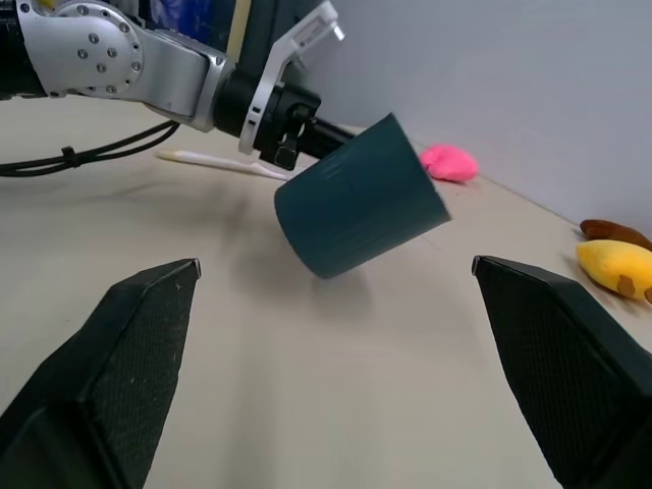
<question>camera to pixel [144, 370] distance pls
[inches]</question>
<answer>around 2.7 in</answer>
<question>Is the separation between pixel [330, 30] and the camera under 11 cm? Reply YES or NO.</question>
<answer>NO</answer>
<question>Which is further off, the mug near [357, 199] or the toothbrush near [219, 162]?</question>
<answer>the toothbrush</answer>
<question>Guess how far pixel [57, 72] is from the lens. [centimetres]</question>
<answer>around 24.3 cm</answer>
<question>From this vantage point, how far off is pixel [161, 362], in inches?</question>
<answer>around 3.0 in</answer>
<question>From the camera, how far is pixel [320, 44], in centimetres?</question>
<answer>around 27.4 cm</answer>
